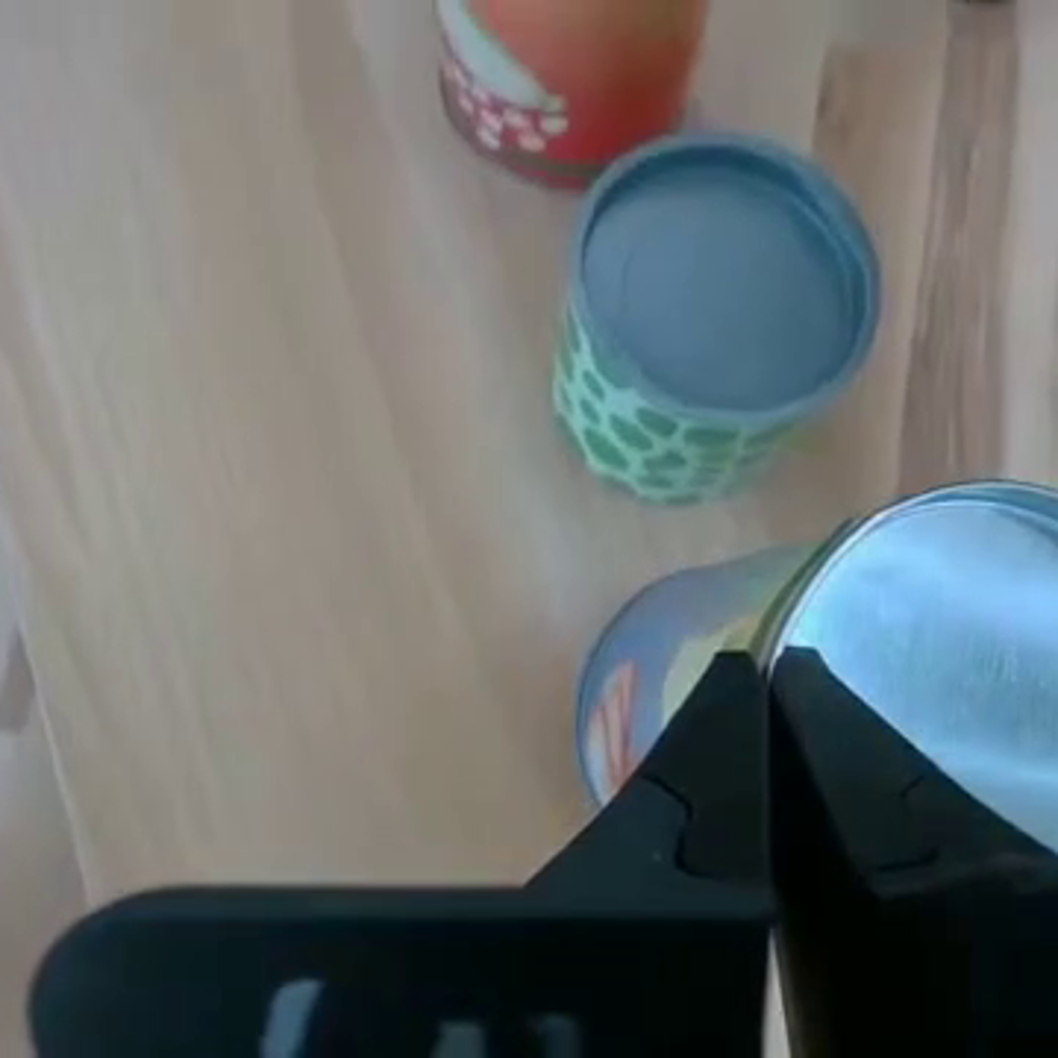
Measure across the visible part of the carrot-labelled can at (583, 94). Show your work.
Real size ≈ 5.5 cm
Opposite edges: (442, 94), (686, 94)
Apparent size = 686 - 442 = 244 px
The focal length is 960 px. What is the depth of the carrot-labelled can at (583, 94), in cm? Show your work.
Distance from the camera = focal length · real size / apparent size = 960 · 5.5 / 244 = 21.6 cm
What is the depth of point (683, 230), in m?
0.17
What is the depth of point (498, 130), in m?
0.21
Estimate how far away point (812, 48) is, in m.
0.30
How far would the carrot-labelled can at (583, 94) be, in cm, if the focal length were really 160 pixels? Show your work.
Distance from the camera = focal length · real size / apparent size = 160 · 5.5 / 244 = 3.6 cm
